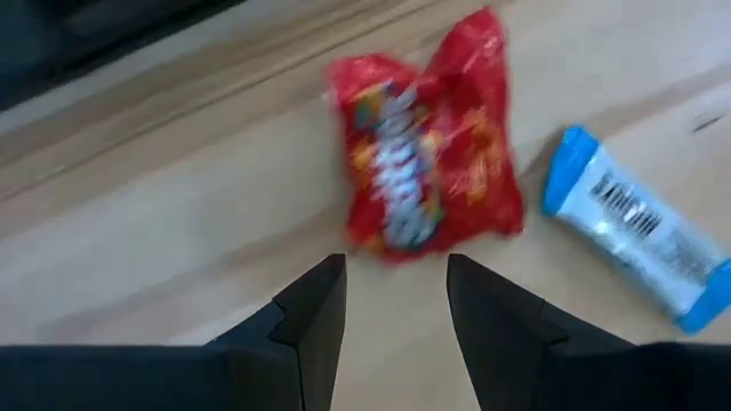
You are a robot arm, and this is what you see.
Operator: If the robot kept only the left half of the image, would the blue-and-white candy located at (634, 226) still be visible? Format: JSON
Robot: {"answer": "no"}
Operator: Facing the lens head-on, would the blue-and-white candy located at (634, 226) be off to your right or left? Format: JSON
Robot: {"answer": "left"}
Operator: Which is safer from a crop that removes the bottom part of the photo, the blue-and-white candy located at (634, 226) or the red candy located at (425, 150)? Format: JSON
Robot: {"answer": "the red candy"}
